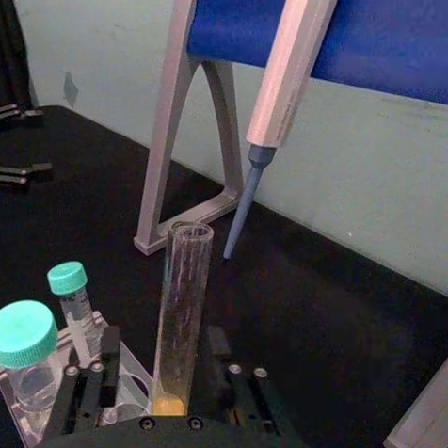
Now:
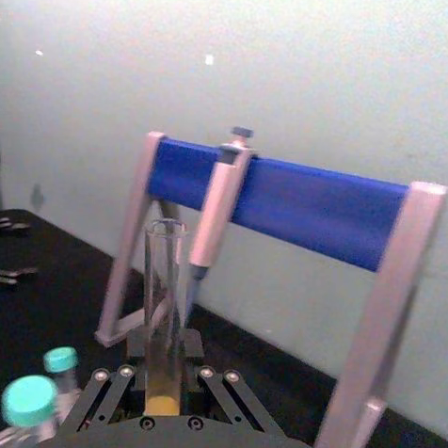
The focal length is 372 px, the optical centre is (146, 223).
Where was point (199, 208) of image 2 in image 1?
[261, 64]
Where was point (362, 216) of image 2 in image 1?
out of view
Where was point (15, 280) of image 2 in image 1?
[25, 179]
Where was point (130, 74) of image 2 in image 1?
out of view
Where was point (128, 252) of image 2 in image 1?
[166, 138]
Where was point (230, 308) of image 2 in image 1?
[297, 207]
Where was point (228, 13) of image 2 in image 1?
out of view
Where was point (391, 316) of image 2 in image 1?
out of view
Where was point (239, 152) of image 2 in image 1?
out of view
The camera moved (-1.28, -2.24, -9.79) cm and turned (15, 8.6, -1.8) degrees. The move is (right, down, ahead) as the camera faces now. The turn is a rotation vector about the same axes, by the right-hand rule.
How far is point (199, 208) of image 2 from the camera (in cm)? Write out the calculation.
Match in image 1: (261, 64)
Lens distortion: small
With the camera's turn undone = (261, 64) rotated by (-15, -8.6, 1.8) degrees = (199, 176)
Parallax in y = 176 - 208 = -32 px
Pixels from centre = 176 - 223 = -47 px
Depth = (focal length * move down - pixels from centre * move ahead) / parallax = (372 * (-2.24) - (-47) * (-9.79)) / (-32) = (-833.28 - 460.13) / (-32) = -1293.41 / (-32) = 40.4 cm
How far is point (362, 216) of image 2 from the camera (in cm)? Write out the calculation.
Match in image 1: out of view, so can't triangulate
Depth by eye: about 28.5 cm
